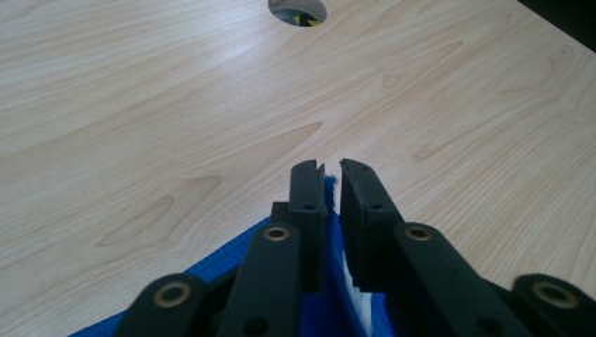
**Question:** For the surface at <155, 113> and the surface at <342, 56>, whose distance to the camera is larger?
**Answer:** It would be the surface at <342, 56>.

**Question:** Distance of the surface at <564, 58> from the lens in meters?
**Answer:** Looks like 0.293 m.

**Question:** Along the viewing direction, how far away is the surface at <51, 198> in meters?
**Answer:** Looks like 0.139 m.

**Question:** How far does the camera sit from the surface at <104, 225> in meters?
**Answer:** Looks like 0.137 m.

